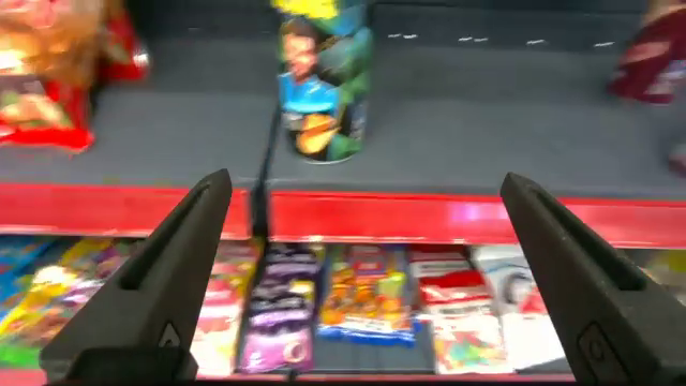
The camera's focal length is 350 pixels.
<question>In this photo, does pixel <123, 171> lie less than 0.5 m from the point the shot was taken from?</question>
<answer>yes</answer>
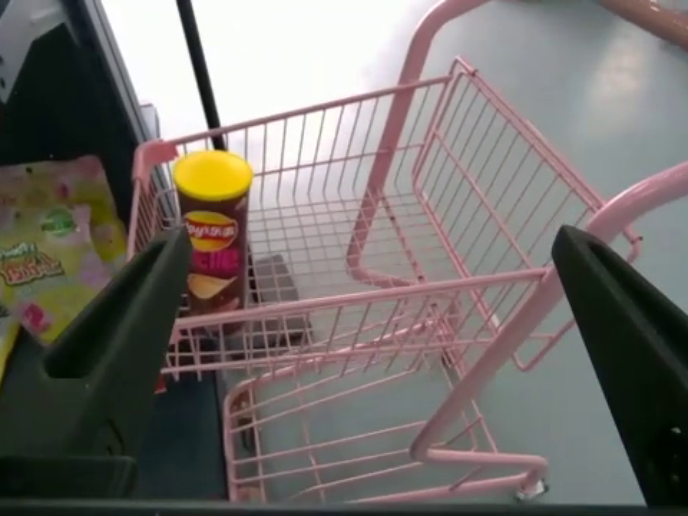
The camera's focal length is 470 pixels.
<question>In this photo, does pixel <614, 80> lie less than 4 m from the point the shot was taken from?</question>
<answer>yes</answer>
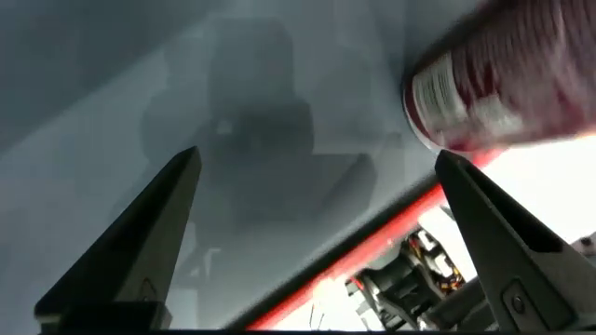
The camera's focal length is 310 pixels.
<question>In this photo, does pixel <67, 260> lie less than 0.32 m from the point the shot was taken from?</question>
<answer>yes</answer>
